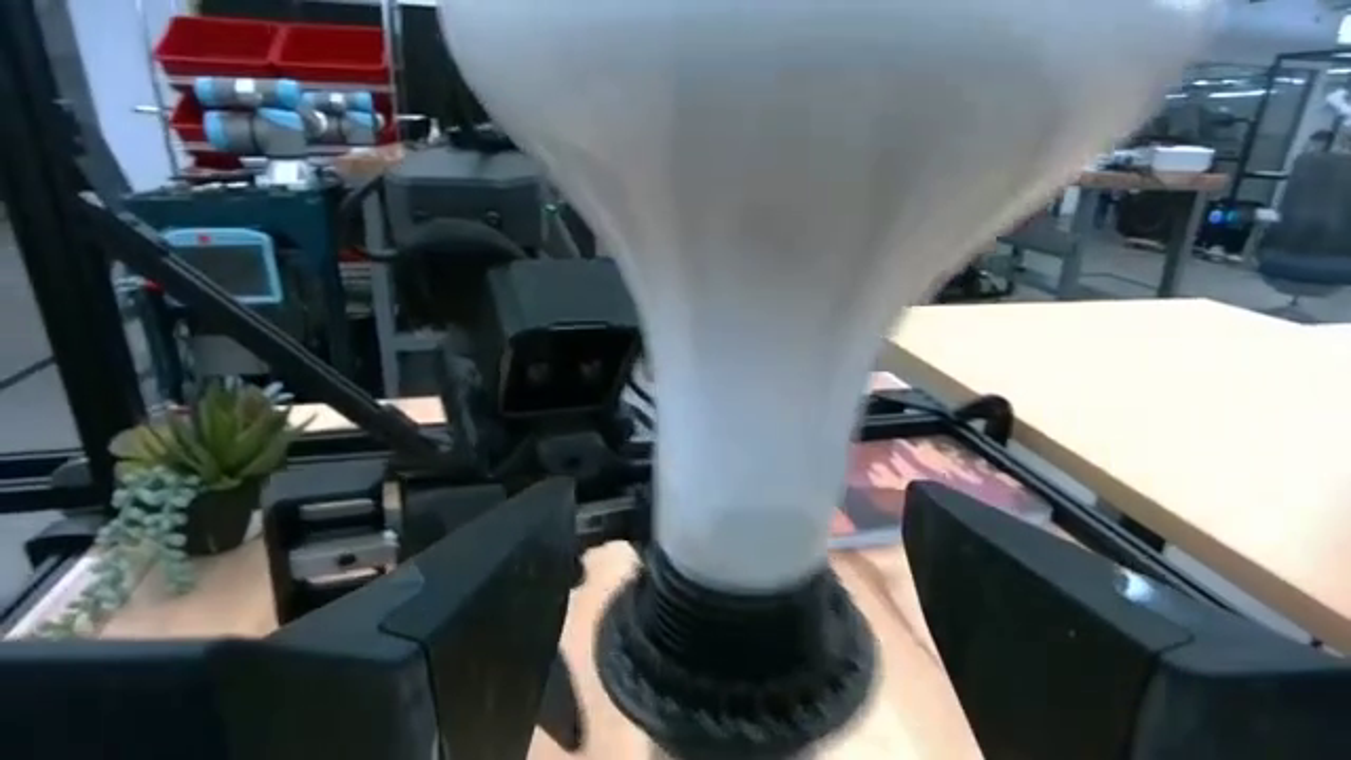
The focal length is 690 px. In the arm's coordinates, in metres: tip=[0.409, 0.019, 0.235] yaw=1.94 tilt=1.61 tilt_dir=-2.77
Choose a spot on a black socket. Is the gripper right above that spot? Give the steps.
Black socket: at (735, 647)
Going straight down, the gripper lands at: (744, 660)
Gap right in the picture ≈ -0.002 m
Gap up in the picture ≈ 0.003 m
Picture right, in the arm's axes = (cos(yaw), sin(yaw)) = (cos(1.94), sin(1.94)) = (-0.361, 0.933)
Picture up, in the arm's axes = (-sin(yaw), cos(yaw)) = (-0.933, -0.361)
Move = gap right × picture right + gap up × picture up = -0.002 × (-0.361, 0.933) + 0.003 × (-0.933, -0.361) = (-0.002, -0.003) m
Target = tip + move = (0.409, 0.019) + (-0.002, -0.003) = (0.407, 0.016) m
Length of the move = √((-0.002)² + (-0.003)²) = 0.004 m
Lined up (within 0.02 m)? 0.004 < 0.02, so yes
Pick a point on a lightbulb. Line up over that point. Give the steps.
Lightbulb: at (792, 275)
Going straight down, the gripper lands at: (744, 660)
Gap right in the picture ≈ 0.004 m
Gap up in the picture ≈ -0.009 m (as if seen from straight overhead; perspective puts the point's pixel above the landing spot)
Picture right, in the arm's axes = (cos(yaw), sin(yaw)) = (cos(1.94), sin(1.94)) = (-0.361, 0.933)
Picture up, in the arm's axes = (-sin(yaw), cos(yaw)) = (-0.933, -0.361)
Move = gap right × picture right + gap up × picture up = 0.004 × (-0.361, 0.933) + (-0.009) × (-0.933, -0.361) = (0.007, 0.007) m
Target = tip + move = (0.409, 0.019) + (0.007, 0.007) = (0.416, 0.026) m
Length of the move = √(0.007² + 0.007²) = 0.010 m
Lined up before moving (within 0.02 m)? 0.010 < 0.02, so yes
